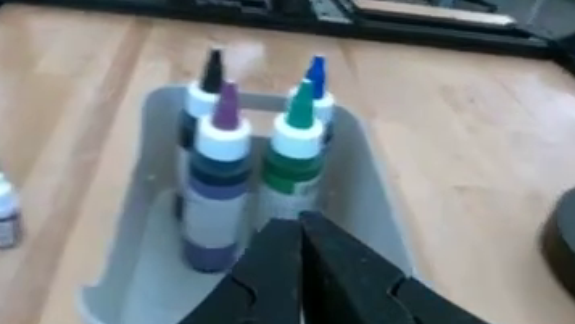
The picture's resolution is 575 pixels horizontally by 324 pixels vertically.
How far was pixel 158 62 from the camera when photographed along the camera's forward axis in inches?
21.27

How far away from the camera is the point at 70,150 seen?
391 millimetres

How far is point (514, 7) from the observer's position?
354.5 cm

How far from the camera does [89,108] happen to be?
0.44 meters

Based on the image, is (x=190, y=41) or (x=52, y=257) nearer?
(x=52, y=257)

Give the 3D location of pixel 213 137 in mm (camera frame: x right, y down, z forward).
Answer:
(-38, -12, 264)

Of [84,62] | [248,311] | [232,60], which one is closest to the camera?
[248,311]

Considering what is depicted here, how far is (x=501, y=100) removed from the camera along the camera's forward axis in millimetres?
590

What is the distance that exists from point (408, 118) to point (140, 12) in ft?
1.17

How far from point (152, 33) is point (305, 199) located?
1.284ft

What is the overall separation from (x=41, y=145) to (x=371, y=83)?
34.7 cm

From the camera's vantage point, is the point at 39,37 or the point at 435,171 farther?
the point at 39,37

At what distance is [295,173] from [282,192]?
14 millimetres

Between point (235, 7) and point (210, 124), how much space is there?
0.42 m

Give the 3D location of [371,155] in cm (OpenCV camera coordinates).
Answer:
(4.7, -0.4, 30.1)

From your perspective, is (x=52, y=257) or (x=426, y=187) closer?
(x=52, y=257)

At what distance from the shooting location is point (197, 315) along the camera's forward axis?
65 millimetres

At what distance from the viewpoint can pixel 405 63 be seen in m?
0.64

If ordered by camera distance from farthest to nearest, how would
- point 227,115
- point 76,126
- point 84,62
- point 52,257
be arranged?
point 84,62 → point 76,126 → point 52,257 → point 227,115

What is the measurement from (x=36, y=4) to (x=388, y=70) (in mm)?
439

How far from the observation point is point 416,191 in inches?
16.69

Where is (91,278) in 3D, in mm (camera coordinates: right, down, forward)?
(-114, 67, 297)

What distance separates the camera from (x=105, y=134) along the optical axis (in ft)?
1.37
